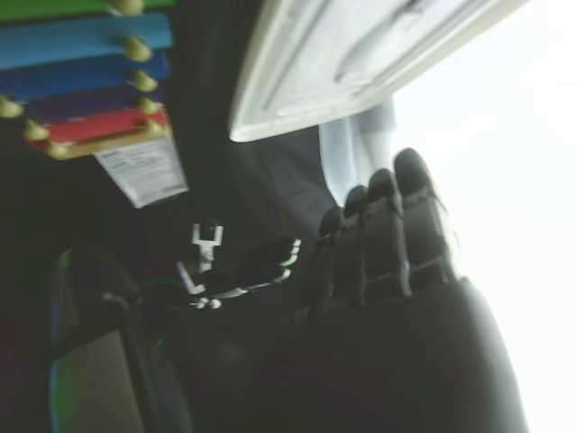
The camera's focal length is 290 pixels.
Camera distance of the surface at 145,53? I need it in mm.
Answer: Estimated at 122mm.
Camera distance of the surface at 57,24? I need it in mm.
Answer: Estimated at 105mm.
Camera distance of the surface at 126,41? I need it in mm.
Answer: Estimated at 118mm.
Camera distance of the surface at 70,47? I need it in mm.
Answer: Estimated at 112mm.
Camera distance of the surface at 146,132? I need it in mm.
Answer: Estimated at 191mm.
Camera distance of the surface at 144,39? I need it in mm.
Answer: Estimated at 121mm.
